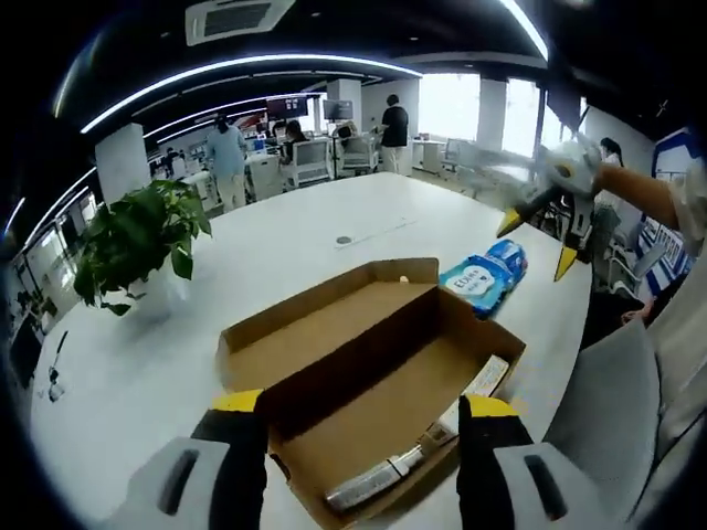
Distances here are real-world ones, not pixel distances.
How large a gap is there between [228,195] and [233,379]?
2689mm

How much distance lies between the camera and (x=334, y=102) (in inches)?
105.93

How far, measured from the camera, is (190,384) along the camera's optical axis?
0.275m

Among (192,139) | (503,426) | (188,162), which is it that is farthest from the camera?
(192,139)

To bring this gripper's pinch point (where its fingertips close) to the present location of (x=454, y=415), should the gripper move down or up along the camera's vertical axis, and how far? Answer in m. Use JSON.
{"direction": "down", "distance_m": 0.079}

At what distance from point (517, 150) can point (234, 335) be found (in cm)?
473.4

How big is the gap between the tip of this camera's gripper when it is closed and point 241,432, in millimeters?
76

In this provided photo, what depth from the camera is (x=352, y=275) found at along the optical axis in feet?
1.370

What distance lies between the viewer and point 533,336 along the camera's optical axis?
34.2cm

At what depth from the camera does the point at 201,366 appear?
0.305m

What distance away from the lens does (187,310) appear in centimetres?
40.4

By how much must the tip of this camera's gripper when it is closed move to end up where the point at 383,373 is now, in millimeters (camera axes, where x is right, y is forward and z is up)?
(30, 182, -68)

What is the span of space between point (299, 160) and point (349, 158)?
96.2 centimetres

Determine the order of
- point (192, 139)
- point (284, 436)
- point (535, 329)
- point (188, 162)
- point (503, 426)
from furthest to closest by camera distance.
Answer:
point (192, 139) > point (188, 162) > point (535, 329) > point (284, 436) > point (503, 426)

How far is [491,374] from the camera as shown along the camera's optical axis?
23.1cm

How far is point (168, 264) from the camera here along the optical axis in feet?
1.177

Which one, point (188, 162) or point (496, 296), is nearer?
point (496, 296)

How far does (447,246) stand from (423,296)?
0.322m

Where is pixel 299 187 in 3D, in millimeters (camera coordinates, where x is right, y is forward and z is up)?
(-744, 2445, 1163)

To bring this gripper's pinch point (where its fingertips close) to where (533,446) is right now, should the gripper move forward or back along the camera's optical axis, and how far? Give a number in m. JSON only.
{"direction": "back", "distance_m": 0.073}

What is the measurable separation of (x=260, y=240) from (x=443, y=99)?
5.113 metres

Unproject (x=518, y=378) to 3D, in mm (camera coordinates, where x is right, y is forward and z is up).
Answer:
(238, 283, -140)

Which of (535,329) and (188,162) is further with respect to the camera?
(188,162)

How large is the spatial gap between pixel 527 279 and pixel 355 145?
3.114 meters

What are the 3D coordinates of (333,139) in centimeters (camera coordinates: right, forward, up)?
(-43.1, 272.5, 204.2)

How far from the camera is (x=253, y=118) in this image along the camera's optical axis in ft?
14.904

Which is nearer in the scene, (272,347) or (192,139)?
(272,347)
